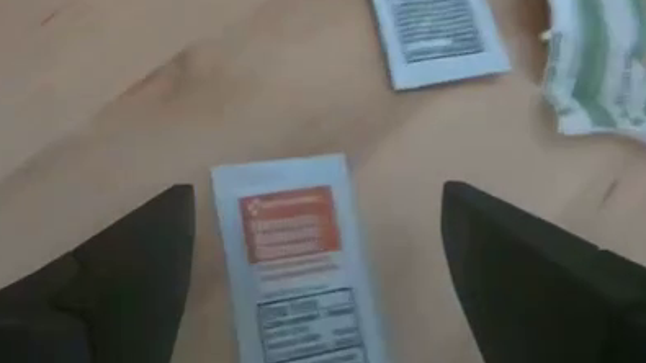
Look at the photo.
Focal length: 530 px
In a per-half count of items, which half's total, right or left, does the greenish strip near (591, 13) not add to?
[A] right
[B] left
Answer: B
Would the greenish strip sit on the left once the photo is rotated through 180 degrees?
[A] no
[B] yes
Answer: B
